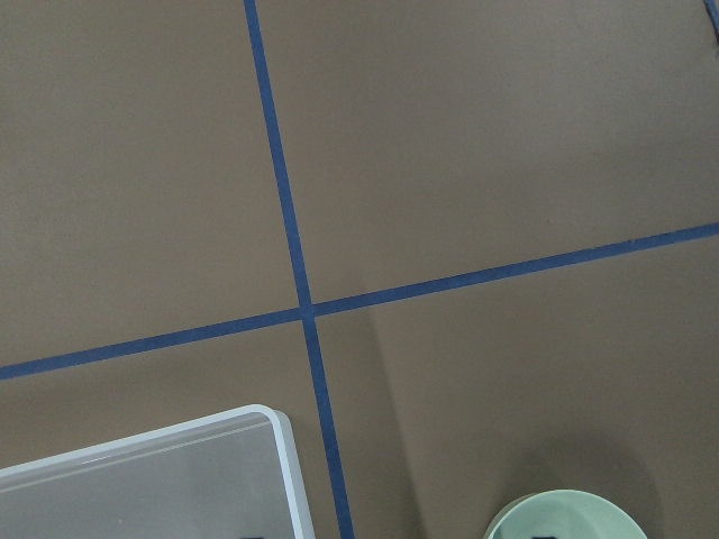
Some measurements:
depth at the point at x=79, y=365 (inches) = 16
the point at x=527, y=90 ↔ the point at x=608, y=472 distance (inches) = 12
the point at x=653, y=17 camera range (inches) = 18
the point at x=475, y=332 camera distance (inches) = 16
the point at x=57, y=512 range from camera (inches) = 15
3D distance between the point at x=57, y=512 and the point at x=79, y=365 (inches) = 4
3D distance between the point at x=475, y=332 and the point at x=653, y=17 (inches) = 13
